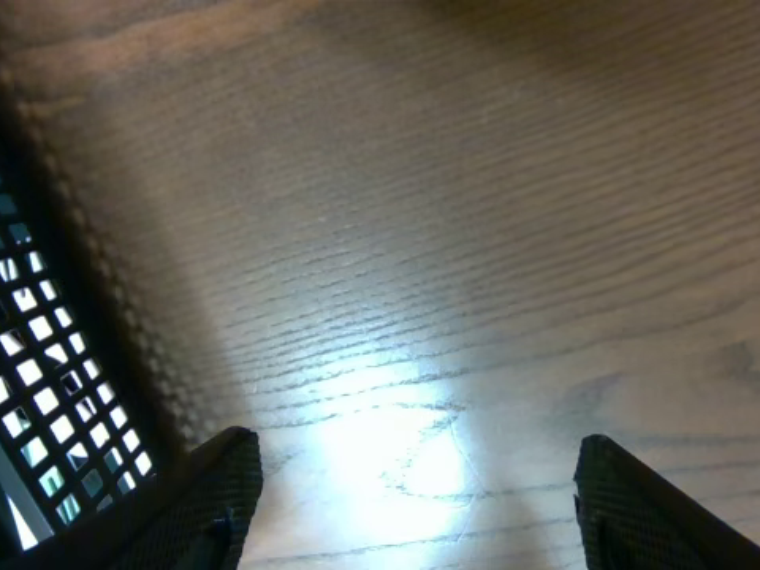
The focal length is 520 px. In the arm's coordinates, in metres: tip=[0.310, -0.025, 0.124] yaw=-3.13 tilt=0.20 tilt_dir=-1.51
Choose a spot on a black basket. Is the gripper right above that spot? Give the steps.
Black basket: at (16, 334)
Where the gripper would land: (419, 290)
Error right in the image: about -0.145 m
Error up in the image: about -0.006 m
Image right, in the arm's axes = (cos(yaw), sin(yaw)) = (cos(-3.13), sin(-3.13)) = (-1.000, -0.012)
Image up, in the arm's axes = (-sin(yaw), cos(yaw)) = (0.012, -1.000)
Move = error right * image right + error up * image up = -0.145 * (-1.000, -0.012) + (-0.006) * (0.012, -1.000) = (0.145, 0.008) m
Target = tip + move = (0.310, -0.025) + (0.145, 0.008) = (0.455, -0.017) m
Length of the move = sqrt(0.145^2 + 0.008^2) = 0.145 m
Lined up (within 0.02 m)? 0.145 >= 0.02, so no
